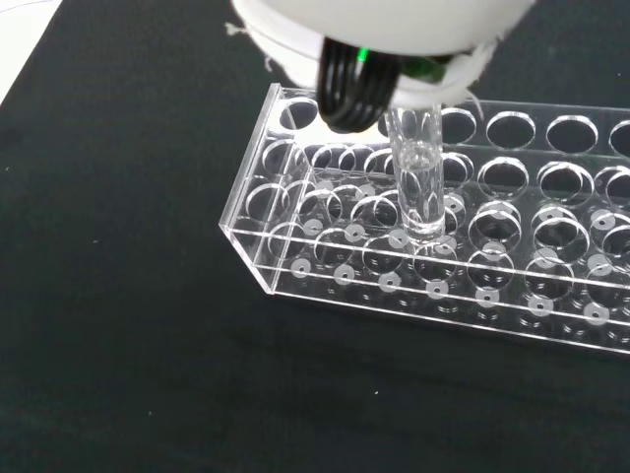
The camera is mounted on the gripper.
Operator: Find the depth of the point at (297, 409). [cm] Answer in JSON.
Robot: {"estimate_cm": 28.9}
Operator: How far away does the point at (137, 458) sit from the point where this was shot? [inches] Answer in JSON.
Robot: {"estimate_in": 11.6}
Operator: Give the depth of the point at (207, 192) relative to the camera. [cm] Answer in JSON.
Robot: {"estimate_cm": 36.1}
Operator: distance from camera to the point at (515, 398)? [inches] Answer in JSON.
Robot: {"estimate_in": 10.6}
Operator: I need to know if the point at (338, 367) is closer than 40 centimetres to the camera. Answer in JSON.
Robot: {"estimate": true}
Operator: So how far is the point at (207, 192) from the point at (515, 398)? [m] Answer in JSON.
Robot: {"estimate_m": 0.205}
